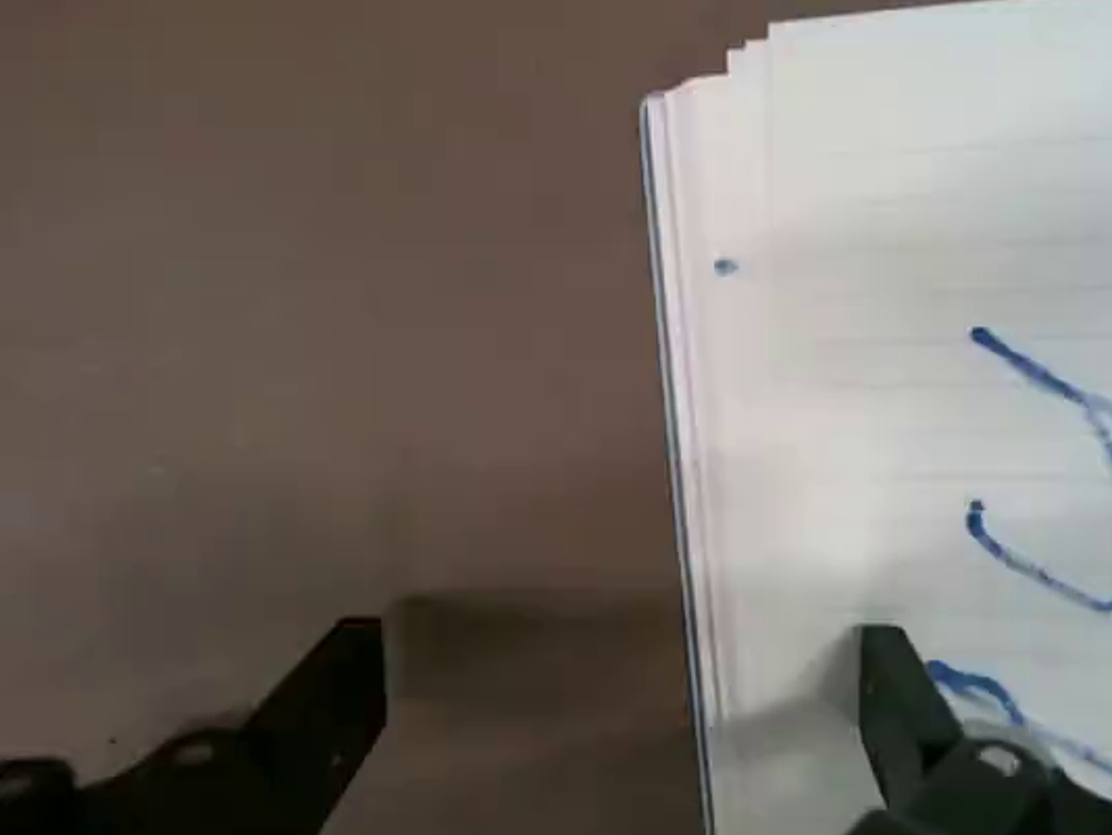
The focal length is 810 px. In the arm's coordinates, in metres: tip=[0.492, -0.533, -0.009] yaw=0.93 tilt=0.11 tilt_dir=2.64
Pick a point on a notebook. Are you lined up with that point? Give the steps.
Notebook: pixel (994, 261)
Spot straight below the gripper: (625, 633)
Gap right in the picture ≈ 0.064 m
Gap up in the picture ≈ 0.069 m
Picture right, in the arm's axes = (cos(yaw), sin(yaw)) = (cos(0.93), sin(0.93)) = (0.598, 0.802)
Picture up, in the arm's axes = (-sin(yaw), cos(yaw)) = (-0.802, 0.598)
Move = gap right * picture right + gap up * picture up = 0.064 * (0.598, 0.802) + 0.069 * (-0.802, 0.598) = (-0.017, 0.093) m
New position = tip + move = (0.492, -0.533) + (-0.017, 0.093) = (0.475, -0.440) m
Length of the move = sqrt((-0.017)^2 + 0.093^2) = 0.095 m
Lined up (within 0.02 m)? 0.095 >= 0.02, so no
